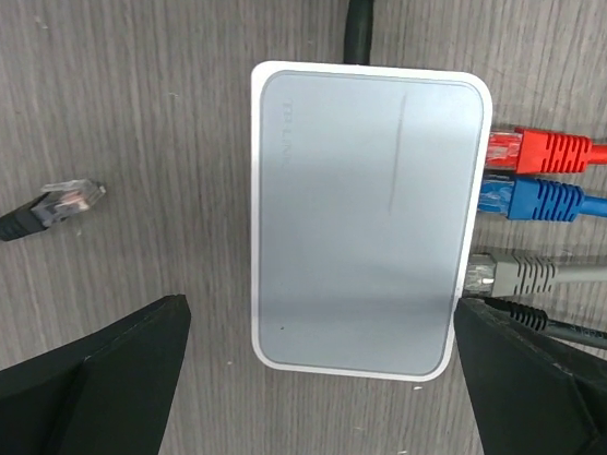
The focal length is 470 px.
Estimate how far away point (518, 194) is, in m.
0.148
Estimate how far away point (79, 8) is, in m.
0.151
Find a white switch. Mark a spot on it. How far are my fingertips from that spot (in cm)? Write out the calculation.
Where the fingertips would meet: at (318, 306), depth ≈ 14.9 cm
White switch: at (362, 219), depth ≈ 14.6 cm
Ahead = object depth − fingertip depth = 14.6 − 14.9 = -0.3 cm
Right of the fingertips ≈ 1.4 cm
Down from the fingertips ≈ -2.7 cm
Distance = √(ahead² + right² + down²) = √((-0.3)² + 1.4² + (-2.7)²) = 3.1 cm
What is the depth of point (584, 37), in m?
0.145
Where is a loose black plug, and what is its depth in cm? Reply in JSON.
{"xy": [57, 204], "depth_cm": 15.7}
